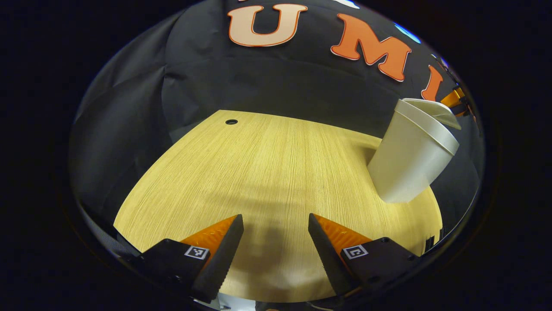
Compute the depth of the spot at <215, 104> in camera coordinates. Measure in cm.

About 57.5 centimetres.

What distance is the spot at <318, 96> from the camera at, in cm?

Approximately 52.8 centimetres.

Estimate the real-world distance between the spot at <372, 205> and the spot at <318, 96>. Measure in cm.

51.4 centimetres or so.

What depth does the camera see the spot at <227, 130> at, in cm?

Roughly 46.9 centimetres.

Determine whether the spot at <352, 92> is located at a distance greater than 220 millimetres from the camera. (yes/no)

yes

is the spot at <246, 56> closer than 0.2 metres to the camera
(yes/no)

no

